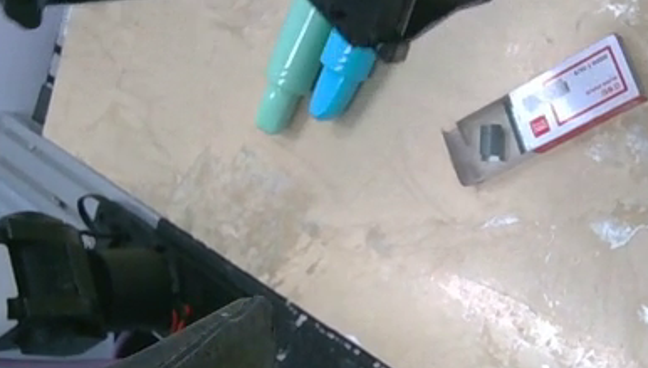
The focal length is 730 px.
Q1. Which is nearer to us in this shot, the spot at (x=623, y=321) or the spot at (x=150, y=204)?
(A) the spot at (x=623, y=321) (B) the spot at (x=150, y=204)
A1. A

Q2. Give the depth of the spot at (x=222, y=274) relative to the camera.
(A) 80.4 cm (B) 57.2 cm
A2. B

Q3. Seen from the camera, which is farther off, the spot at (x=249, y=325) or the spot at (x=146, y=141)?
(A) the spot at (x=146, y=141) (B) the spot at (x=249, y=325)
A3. A

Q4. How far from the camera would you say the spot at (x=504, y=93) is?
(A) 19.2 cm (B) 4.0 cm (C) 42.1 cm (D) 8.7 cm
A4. C

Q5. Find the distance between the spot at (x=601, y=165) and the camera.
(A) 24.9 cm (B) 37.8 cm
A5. B

